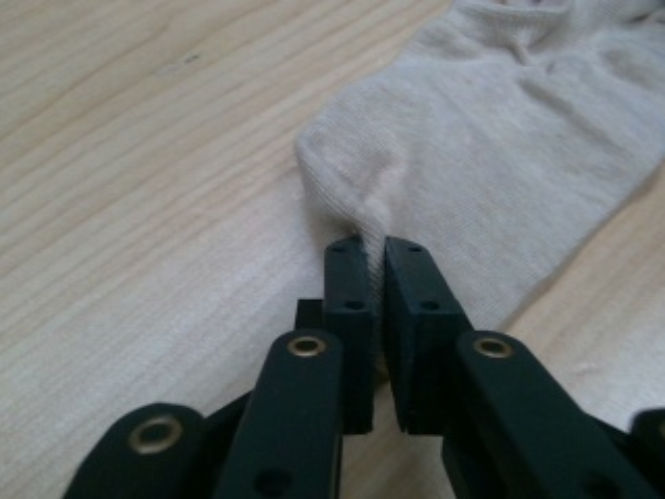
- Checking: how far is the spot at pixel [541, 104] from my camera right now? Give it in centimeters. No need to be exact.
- 13 cm
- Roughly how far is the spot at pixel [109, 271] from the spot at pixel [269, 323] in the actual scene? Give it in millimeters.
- 47 mm
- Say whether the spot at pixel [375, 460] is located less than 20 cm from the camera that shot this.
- Yes
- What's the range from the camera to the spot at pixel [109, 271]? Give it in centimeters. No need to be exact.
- 12 cm
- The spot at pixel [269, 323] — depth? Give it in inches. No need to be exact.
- 4 in
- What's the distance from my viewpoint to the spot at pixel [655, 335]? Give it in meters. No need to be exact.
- 0.11 m
